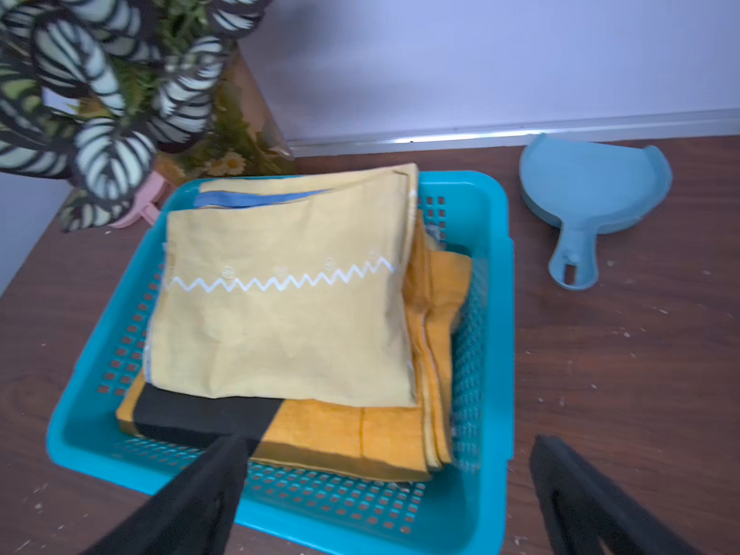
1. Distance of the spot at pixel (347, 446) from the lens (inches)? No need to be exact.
9 in
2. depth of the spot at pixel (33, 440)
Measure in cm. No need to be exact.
38 cm
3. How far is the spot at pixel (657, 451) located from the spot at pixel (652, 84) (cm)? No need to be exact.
35 cm
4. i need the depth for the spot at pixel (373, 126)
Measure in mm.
474 mm
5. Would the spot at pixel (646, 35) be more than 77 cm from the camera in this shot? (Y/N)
N
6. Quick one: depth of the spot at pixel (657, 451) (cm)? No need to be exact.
25 cm
